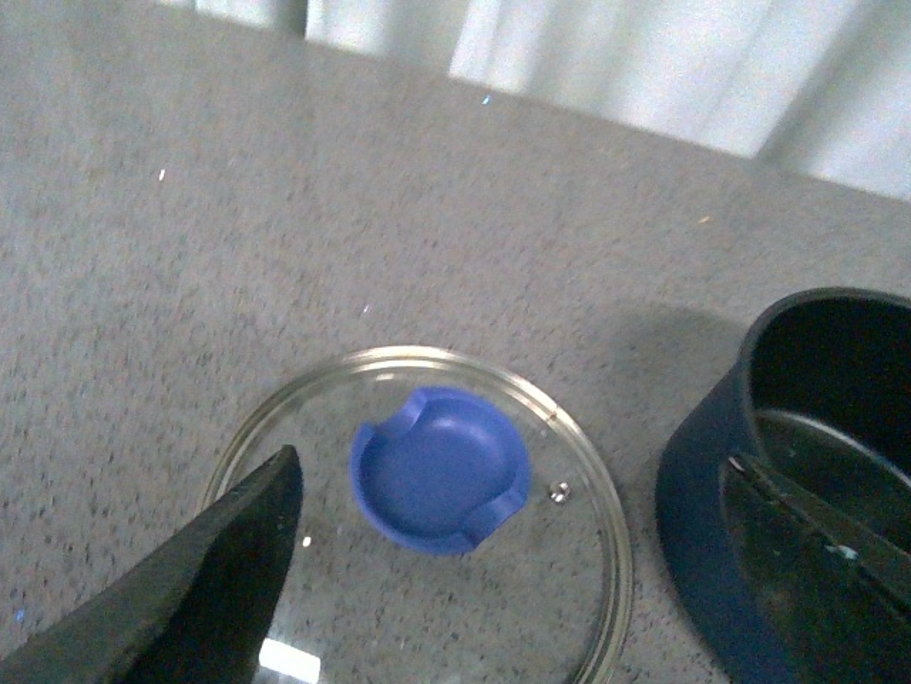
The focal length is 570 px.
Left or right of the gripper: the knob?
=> Left
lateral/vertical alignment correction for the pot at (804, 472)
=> Right 16.5 cm, down 12.2 cm
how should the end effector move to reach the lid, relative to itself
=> Left 1.8 cm, down 11.0 cm, forward 6.7 cm
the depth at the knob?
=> 18.9 cm
